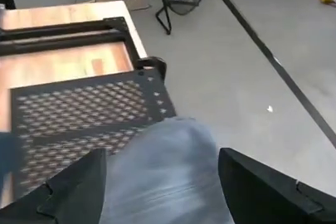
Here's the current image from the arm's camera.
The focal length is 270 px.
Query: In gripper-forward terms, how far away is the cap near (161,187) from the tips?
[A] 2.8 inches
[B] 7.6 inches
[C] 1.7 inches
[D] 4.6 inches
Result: [D]
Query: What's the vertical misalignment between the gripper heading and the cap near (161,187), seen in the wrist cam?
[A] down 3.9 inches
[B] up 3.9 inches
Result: [A]
